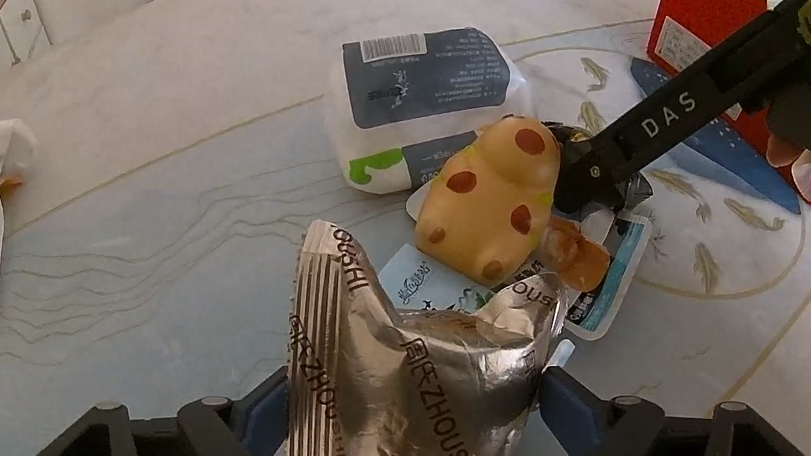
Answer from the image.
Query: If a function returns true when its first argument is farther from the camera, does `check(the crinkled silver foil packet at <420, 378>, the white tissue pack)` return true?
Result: No
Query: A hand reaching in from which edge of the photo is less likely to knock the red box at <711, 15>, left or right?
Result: Left
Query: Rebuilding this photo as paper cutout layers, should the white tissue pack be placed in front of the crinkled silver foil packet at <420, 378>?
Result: No
